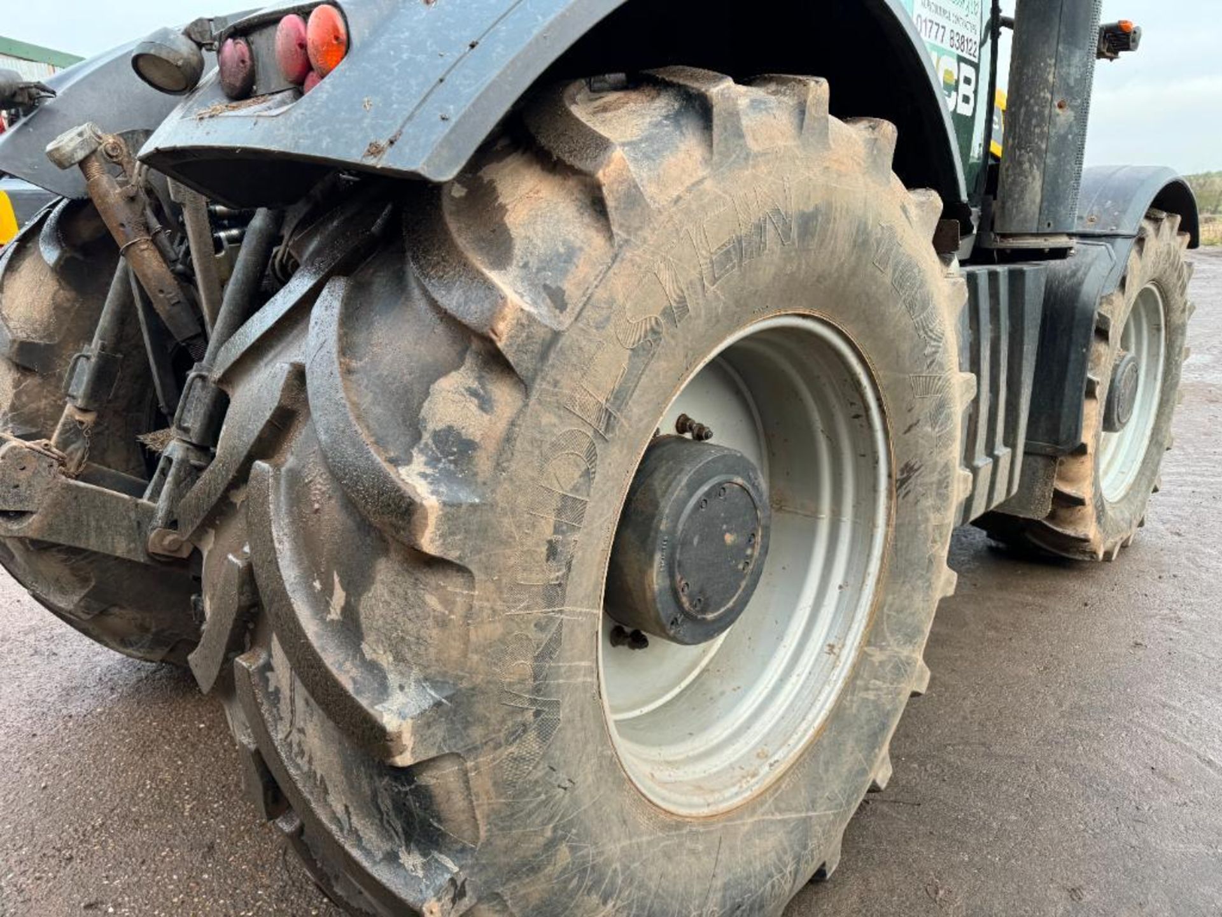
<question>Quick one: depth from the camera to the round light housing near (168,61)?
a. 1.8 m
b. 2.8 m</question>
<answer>b</answer>
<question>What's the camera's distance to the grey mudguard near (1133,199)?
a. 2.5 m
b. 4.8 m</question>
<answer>b</answer>
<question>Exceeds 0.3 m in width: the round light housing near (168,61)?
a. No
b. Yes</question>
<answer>a</answer>
